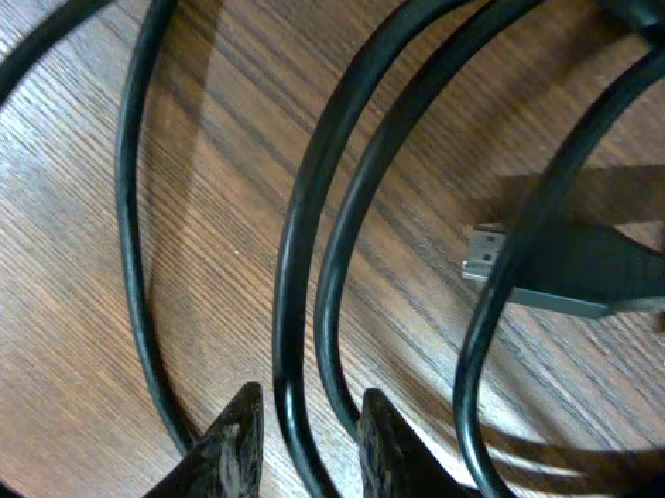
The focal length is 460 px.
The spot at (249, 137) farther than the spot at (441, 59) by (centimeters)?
~2.6 cm
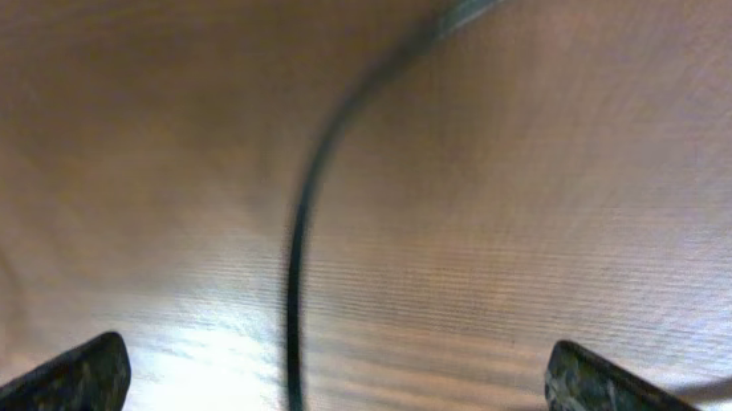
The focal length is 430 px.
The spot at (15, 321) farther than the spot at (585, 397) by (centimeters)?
~16.0 cm
